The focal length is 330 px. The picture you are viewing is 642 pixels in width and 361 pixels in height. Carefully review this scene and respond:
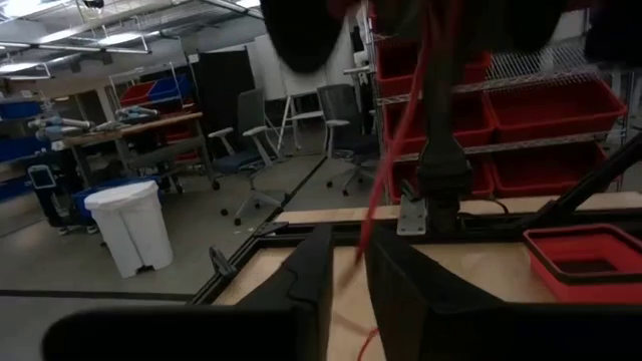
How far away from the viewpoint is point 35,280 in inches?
97.57

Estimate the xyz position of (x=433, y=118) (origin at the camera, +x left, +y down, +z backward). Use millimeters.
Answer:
(-177, -103, -519)

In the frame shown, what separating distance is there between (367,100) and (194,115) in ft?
6.220

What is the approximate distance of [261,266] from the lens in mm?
600

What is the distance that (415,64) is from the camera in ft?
5.656

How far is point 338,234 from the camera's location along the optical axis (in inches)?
25.23

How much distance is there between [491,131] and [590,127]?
461 millimetres

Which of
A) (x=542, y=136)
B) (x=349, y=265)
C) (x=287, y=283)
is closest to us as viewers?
(x=287, y=283)

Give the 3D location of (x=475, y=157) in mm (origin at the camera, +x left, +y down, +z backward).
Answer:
(-874, -145, -1847)

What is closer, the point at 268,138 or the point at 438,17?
the point at 438,17

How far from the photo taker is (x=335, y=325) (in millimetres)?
422

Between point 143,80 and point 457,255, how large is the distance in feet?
18.847

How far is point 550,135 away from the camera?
1676mm

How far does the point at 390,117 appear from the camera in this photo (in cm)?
183.0

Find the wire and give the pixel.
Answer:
[376,194]

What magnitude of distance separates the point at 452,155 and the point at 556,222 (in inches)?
7.57

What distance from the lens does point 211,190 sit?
411.3 centimetres

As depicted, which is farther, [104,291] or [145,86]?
[145,86]
